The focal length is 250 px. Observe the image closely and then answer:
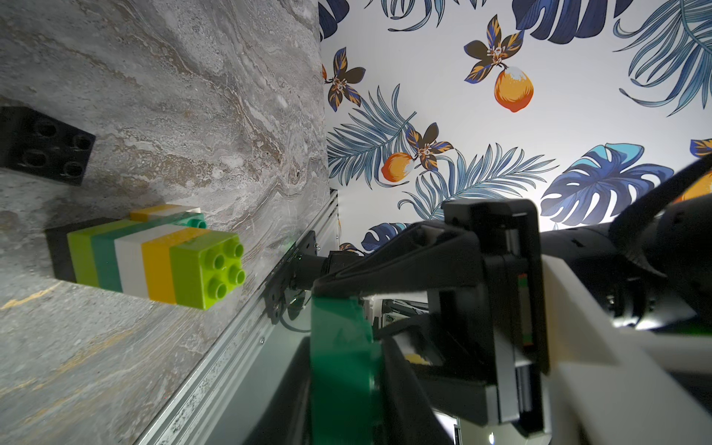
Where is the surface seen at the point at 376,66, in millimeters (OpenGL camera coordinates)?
(60, 320, -590)

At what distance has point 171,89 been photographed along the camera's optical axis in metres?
0.22

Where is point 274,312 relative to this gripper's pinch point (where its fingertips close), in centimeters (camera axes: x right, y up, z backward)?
(-12.8, -10.8, -31.9)

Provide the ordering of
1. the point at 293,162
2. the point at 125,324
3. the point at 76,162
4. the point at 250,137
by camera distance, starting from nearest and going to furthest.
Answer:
1. the point at 76,162
2. the point at 125,324
3. the point at 250,137
4. the point at 293,162

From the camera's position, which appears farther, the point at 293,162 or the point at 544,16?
the point at 544,16

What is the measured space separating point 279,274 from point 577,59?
716 mm

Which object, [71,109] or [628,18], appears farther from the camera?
[628,18]

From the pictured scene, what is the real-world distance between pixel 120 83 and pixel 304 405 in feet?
0.79

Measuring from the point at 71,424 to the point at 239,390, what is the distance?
0.21m

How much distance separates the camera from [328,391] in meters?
0.07

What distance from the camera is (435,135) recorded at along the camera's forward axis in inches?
24.41

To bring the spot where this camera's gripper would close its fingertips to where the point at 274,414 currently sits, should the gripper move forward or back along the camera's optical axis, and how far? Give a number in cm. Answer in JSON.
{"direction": "back", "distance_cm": 4.2}

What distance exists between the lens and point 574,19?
49.0cm

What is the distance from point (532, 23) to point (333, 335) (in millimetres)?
692

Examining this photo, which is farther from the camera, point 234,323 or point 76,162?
point 234,323

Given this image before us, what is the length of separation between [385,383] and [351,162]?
648mm

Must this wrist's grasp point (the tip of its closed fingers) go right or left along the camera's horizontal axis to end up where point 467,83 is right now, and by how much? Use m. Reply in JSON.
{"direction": "right", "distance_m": 0.266}

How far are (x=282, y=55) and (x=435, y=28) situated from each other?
1.168 feet

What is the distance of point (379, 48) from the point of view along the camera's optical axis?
575 mm

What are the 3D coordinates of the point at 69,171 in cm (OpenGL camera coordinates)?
(-16.5, 2.1, -14.6)

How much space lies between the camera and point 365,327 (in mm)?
84

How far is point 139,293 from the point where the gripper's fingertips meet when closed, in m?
0.13

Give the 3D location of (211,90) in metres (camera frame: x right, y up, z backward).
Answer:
(-0.148, 0.121, -0.266)

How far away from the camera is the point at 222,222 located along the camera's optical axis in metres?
0.30

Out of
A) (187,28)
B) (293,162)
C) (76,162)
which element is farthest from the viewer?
(293,162)

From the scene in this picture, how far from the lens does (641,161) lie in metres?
0.56

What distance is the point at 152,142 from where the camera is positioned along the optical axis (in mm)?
210
